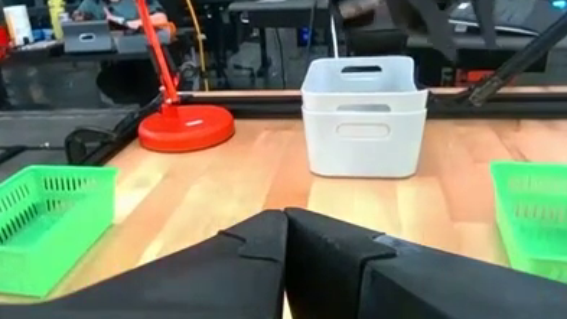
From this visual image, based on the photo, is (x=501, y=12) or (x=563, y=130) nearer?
(x=563, y=130)

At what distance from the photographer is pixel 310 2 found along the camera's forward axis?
1102 millimetres

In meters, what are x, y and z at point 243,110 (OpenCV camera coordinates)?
(-0.069, -0.082, 0.774)

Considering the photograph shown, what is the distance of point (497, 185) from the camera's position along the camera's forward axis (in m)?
0.44

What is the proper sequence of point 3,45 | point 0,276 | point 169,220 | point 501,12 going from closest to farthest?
point 0,276, point 169,220, point 501,12, point 3,45

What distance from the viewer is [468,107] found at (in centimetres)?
73.0

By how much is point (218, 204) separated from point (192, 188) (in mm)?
54

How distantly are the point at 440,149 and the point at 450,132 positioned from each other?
0.07 meters

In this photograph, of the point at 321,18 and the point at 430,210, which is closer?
the point at 430,210

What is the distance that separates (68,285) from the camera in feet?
1.28

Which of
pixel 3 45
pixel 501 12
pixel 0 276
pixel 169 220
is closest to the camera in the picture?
pixel 0 276

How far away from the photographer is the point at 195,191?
1.782 ft

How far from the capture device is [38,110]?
313.5cm

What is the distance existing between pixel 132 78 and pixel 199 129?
4.937ft

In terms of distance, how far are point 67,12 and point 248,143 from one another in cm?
143.0

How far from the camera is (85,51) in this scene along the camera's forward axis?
171.1cm

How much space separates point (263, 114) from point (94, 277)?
43.4 cm

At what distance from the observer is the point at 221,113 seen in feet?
2.33

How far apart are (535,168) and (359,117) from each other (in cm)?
17.5

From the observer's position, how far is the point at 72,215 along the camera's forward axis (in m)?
0.40

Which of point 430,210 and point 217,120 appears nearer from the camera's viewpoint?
point 430,210

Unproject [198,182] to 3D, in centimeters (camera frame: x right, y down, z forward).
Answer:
(-10.4, 2.8, 56.3)

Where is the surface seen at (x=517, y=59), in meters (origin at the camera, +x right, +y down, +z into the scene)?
(0.336, -0.145, 0.704)
